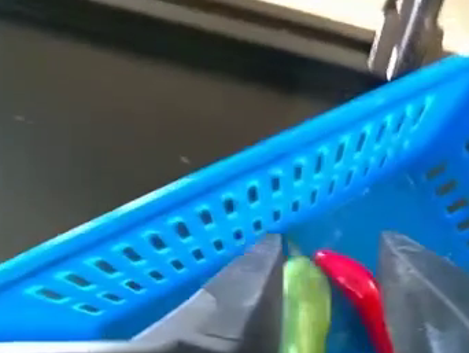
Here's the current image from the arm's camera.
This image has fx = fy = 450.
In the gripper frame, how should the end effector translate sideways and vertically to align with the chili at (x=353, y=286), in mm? right 8; down 31
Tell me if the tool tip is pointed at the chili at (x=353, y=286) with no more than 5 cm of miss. yep
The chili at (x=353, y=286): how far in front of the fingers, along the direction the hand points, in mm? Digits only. 30
